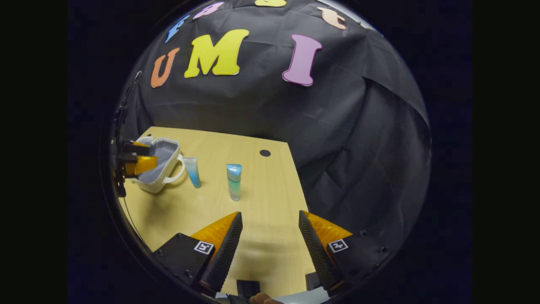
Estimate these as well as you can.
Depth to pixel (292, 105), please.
0.658 meters
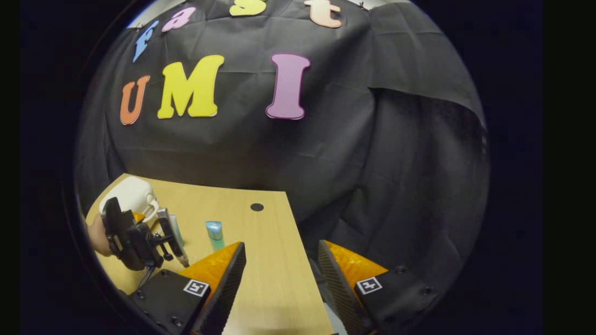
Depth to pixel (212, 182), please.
0.754 meters
